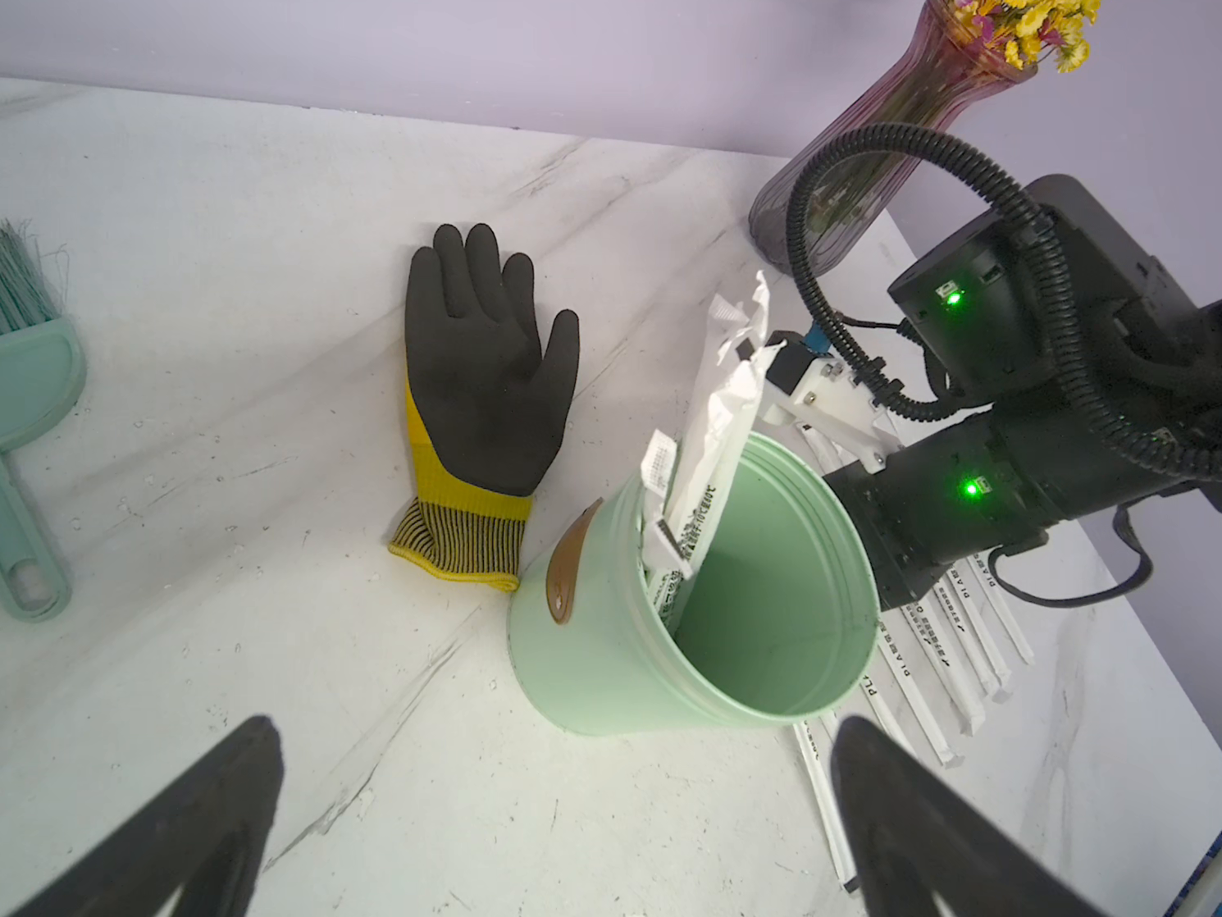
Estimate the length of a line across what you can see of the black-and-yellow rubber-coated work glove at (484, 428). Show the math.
Actual size ≈ 22.4 cm
Opposite edges: (475, 581), (497, 243)
Size in pixels = √((497 − 475)² + (581 − 243)²) = 339 px
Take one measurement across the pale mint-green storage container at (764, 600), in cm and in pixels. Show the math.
Actual size ≈ 17.8 cm
Opposite edges: (515, 671), (861, 547)
Size in pixels = √((861 − 515)² + (671 − 547)²) = 368 px
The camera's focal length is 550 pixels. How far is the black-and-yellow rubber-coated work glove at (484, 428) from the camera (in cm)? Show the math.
Depth = focal length × actual size ÷ size in pixels = 550 × 22.4 ÷ 339 = 36.3 cm
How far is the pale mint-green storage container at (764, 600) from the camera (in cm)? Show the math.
Depth = focal length × actual size ÷ size in pixels = 550 × 17.8 ÷ 368 = 26.6 cm
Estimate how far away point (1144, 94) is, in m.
0.530
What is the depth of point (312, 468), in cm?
31.1
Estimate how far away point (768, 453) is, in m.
0.231
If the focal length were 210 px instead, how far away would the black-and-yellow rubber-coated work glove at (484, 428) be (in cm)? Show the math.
Depth = focal length × actual size ÷ size in pixels = 210 × 22.4 ÷ 339 = 13.9 cm
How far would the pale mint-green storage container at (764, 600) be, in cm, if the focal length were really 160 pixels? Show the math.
Depth = focal length × actual size ÷ size in pixels = 160 × 17.8 ÷ 368 = 7.7 cm
